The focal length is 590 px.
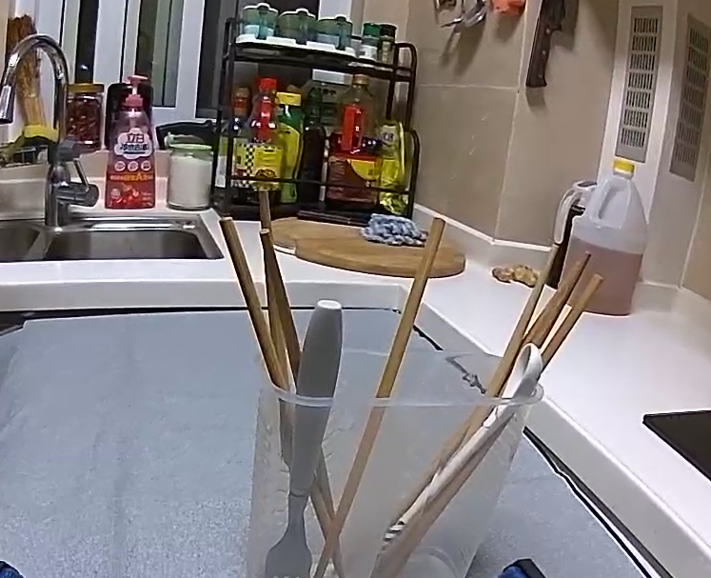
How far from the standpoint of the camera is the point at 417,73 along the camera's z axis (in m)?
1.244

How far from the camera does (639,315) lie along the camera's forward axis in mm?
945

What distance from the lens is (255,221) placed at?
1143 millimetres

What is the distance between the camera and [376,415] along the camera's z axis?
0.868 feet

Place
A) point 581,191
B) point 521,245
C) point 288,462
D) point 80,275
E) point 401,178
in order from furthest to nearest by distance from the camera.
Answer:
point 401,178, point 521,245, point 581,191, point 80,275, point 288,462

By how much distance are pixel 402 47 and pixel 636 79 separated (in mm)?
521

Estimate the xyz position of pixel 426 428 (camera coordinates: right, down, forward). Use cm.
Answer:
(3.5, 6.6, 27.7)

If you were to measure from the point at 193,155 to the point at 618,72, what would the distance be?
2.799 feet

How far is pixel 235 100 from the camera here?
1.143 meters

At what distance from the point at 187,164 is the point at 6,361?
64.2 cm

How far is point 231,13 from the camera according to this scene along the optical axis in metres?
1.252

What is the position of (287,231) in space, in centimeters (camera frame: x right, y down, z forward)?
(-11.1, -9.7, 97.3)

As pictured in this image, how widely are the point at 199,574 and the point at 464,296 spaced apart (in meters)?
0.592

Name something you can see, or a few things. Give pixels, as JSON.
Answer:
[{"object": "clear holder", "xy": [380, 502]}]

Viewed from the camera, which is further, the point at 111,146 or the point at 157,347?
the point at 111,146

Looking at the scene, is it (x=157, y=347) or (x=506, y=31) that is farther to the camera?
(x=506, y=31)

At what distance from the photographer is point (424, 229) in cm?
119.9

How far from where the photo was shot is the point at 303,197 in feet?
4.010
